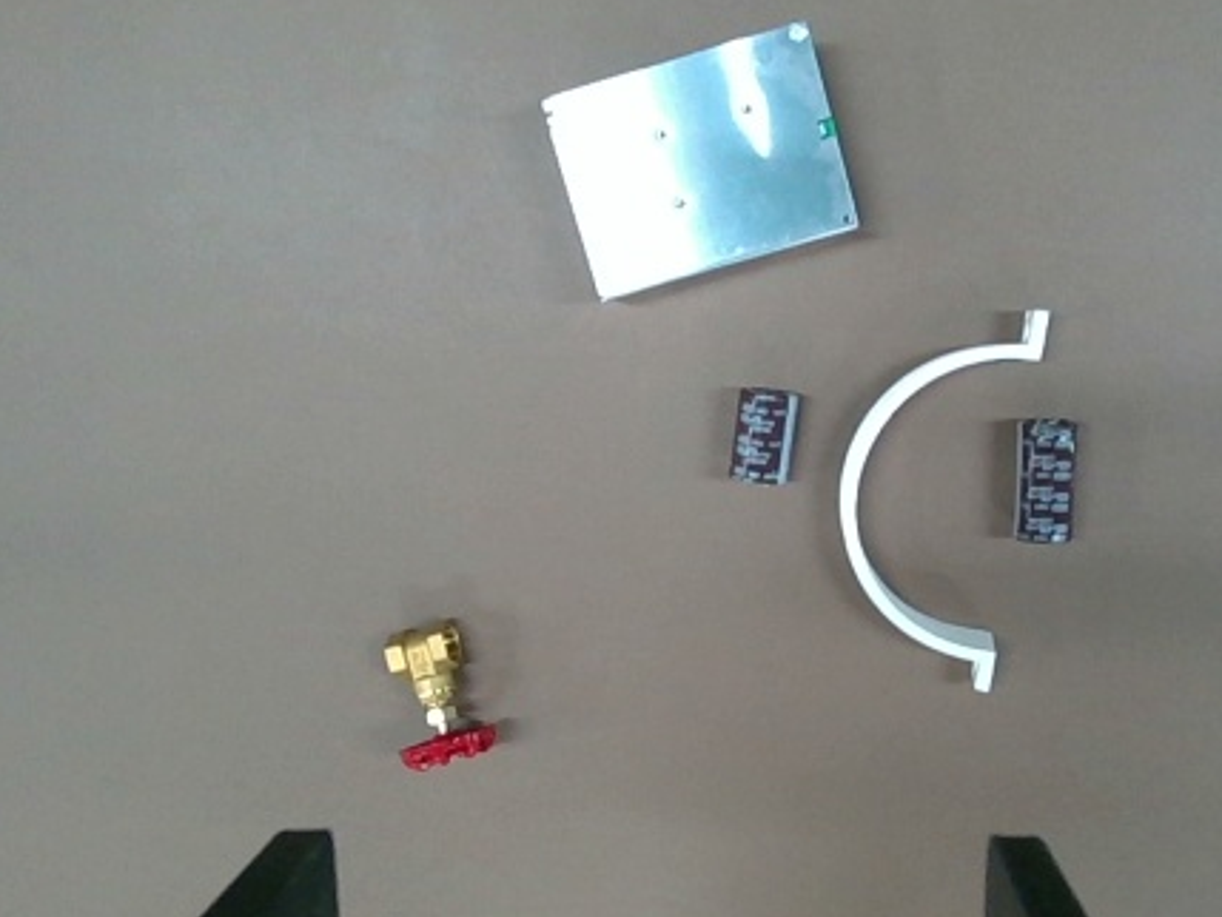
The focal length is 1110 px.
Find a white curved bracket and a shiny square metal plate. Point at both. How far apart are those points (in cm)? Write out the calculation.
White curved bracket: at (969, 645), depth ≈ 57.7 cm
Shiny square metal plate: at (699, 160), depth ≈ 52.3 cm
Offset across the image ≈ 27.6 cm
Depth offset = 57.7 - 52.3 = 5.4 cm
Total distance = √(offset across the image² + depth offset²) = √(27.6² + 5.4²) = 28.1 cm
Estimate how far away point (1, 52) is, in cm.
56.4
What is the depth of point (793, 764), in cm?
61.7
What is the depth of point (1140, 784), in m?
0.612
